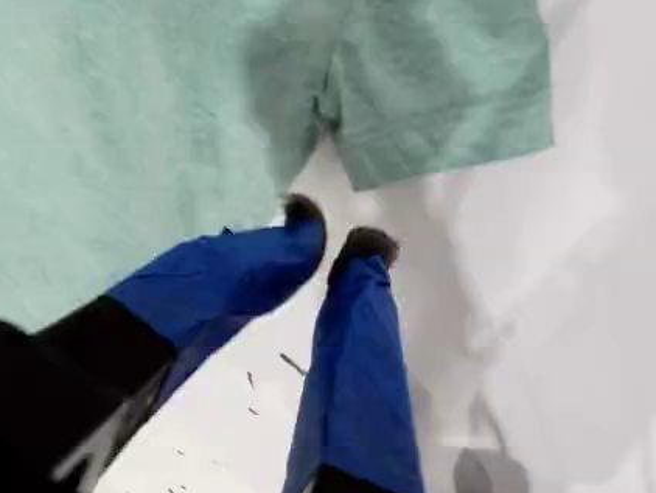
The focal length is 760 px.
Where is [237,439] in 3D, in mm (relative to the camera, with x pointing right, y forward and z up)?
(-45, 374, -96)

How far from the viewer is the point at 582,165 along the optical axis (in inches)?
9.88

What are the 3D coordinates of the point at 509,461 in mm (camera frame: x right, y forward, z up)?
(74, 307, -88)

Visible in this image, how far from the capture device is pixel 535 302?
0.28m

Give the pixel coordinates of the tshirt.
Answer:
(72, 80)

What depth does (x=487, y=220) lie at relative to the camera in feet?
0.89

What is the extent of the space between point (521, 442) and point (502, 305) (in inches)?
2.42

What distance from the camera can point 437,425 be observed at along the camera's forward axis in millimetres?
315

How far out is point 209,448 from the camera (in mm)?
381

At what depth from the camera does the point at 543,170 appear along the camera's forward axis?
0.26 metres

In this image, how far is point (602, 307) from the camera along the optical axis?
267 millimetres

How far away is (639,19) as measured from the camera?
0.22 metres

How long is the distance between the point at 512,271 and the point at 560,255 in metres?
0.02

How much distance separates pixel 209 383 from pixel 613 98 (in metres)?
0.22
